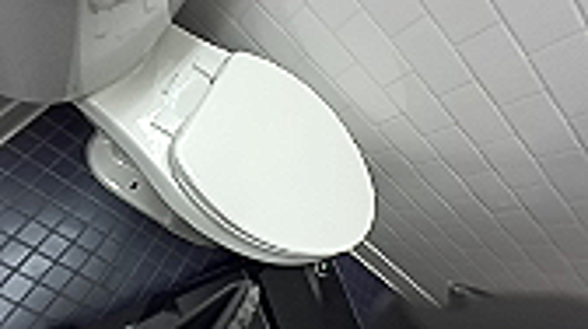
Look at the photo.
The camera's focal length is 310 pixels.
### Would the lid go between two walls 53 cm apart? Return JSON.
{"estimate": true}

### From the lid @ (267, 159), how far is the toilet @ (222, 148)? Measure in cm. Return JSON.
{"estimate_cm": 8.9}

### please estimate depth for the toilet
Measure in cm. Return JSON.
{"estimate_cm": 52.8}

